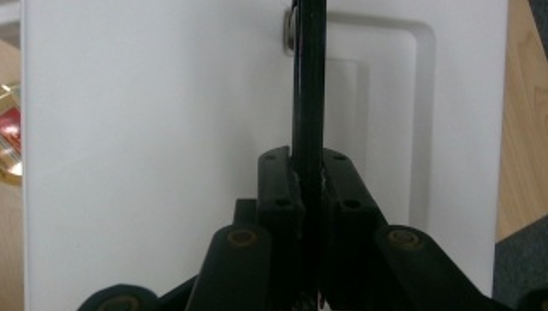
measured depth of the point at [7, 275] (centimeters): 26
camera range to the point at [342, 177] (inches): 4
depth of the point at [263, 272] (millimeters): 63
